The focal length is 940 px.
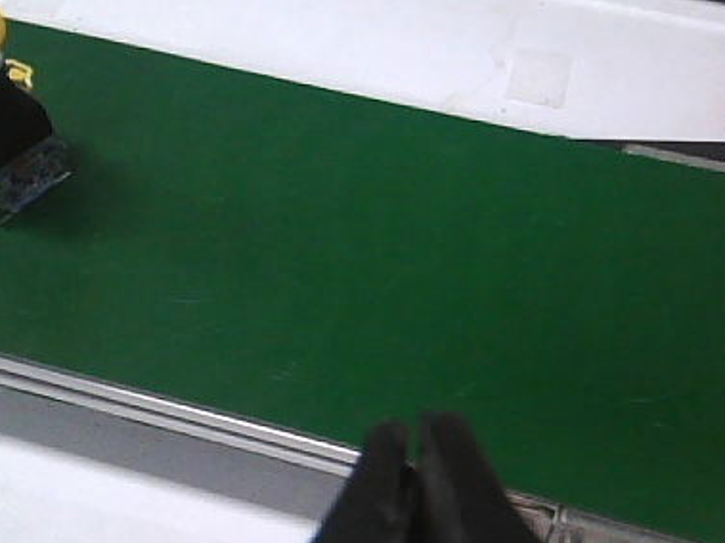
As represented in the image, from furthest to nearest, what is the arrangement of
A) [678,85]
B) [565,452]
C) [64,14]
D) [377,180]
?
1. [64,14]
2. [678,85]
3. [377,180]
4. [565,452]

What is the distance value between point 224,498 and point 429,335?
4.13 inches

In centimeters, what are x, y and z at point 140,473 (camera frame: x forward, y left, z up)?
(36.2, 8.3, -7.5)

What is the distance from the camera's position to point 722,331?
311 millimetres

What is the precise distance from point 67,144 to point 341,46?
18.3cm

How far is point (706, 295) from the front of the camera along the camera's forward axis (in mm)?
319

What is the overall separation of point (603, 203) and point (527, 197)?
28 millimetres

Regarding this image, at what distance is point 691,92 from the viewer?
18.49 inches

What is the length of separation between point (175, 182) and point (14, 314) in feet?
0.24

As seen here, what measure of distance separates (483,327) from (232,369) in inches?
3.28

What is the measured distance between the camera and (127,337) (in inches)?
12.37

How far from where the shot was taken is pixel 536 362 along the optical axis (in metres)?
0.31

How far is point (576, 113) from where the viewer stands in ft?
1.52

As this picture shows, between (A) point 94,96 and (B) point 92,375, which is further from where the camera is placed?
(A) point 94,96

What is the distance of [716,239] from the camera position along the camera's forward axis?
1.089 feet

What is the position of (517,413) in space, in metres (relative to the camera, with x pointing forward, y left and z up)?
(0.296, -0.049, -0.045)

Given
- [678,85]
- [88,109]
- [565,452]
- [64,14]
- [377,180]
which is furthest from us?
[64,14]

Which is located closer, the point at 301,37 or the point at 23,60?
the point at 23,60

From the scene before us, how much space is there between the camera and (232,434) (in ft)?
0.99

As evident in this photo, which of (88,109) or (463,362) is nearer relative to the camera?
(463,362)

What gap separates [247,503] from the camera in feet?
1.16

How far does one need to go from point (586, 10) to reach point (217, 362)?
312 mm

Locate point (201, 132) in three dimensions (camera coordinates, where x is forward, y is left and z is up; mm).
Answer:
(365, 62, 54)
